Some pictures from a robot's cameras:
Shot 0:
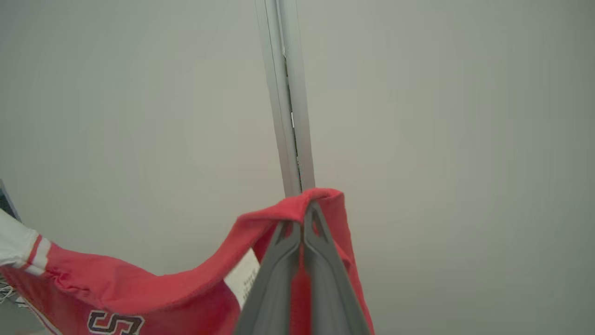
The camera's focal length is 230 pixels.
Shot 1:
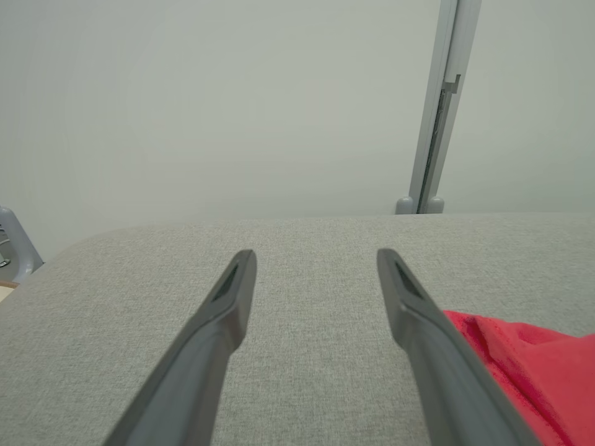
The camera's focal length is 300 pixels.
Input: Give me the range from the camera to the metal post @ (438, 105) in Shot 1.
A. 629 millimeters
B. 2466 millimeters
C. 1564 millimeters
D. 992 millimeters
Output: A
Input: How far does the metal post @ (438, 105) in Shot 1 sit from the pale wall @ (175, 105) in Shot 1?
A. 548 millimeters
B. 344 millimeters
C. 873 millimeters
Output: A
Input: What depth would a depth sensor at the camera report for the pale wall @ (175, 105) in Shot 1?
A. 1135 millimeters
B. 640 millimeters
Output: B
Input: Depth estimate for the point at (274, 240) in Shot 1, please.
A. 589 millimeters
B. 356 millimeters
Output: B
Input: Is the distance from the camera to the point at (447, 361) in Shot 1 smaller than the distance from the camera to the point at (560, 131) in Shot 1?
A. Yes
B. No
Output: A
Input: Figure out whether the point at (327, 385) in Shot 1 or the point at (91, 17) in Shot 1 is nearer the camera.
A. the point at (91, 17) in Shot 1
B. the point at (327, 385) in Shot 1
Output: B
